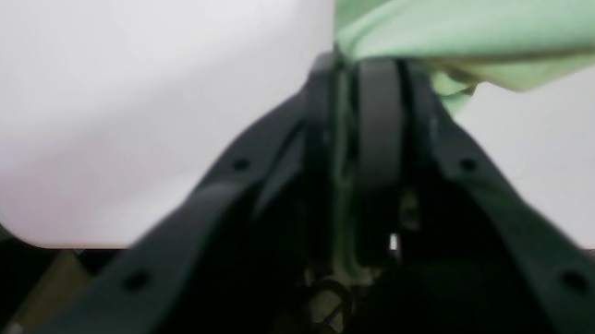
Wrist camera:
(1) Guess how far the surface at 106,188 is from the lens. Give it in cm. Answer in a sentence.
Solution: The surface at 106,188 has a depth from the camera of 28.0 cm.
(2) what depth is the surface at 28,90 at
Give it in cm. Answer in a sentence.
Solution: In this image, the depth of the surface at 28,90 is roughly 29.1 cm.
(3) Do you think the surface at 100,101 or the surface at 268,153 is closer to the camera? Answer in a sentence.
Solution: Of the surface at 100,101 and the surface at 268,153, the one in front from the camera's view is the surface at 268,153.
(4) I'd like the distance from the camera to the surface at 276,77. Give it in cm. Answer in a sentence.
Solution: The distance between the lens and the surface at 276,77 is 23.3 cm.
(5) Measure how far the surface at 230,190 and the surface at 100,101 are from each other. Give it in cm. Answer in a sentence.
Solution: In the real scene, the surface at 230,190 and the surface at 100,101 are separated by 21.8 cm, point to point.
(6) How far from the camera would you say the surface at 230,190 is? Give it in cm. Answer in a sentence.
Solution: The image puts the surface at 230,190 at a depth of 8.1 cm.
